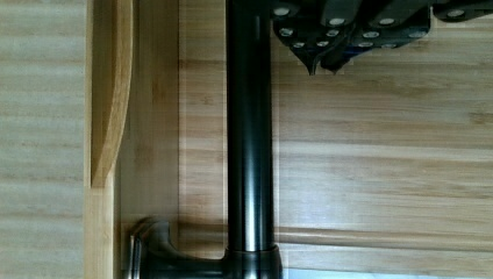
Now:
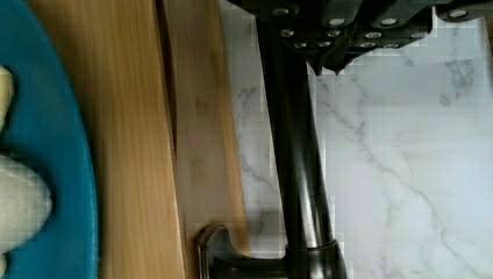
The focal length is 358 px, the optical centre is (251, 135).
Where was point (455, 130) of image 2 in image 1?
[61, 157]
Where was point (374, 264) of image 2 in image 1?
out of view
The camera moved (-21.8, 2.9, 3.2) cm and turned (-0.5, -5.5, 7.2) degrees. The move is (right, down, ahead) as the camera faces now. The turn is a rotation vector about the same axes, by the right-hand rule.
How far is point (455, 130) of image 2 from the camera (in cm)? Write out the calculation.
Same point in image 1: (61, 157)
Lens distortion: small
Corrected for the turn = (61, 157) rotated by (0.5, 5.5, -7.2) degrees = (107, 173)
Disparity in x = 107 - 455 = -348 px
Pixels from centre = 107 - 251 = -144 px
Depth = (focal length × move right - pixels from centre × move ahead) / disparity = (358 × (-21.8) - (-144) × 3.2) / (-348) = (-7804.4 - (-460.8)) / (-348) = -7343.6 / (-348) = 21.1 cm
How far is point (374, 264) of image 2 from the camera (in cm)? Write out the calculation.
Same point in image 1: out of view, so can't triangulate
Estimated depth ≈ 21.6 cm
